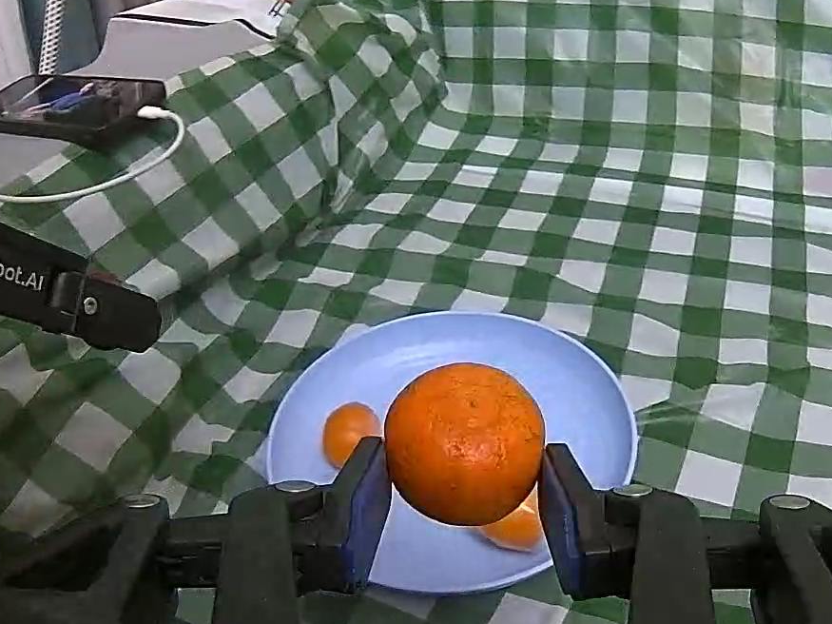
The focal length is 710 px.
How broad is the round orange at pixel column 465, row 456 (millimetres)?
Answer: Around 30 millimetres
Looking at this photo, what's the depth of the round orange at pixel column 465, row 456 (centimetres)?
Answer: Around 12.4 centimetres
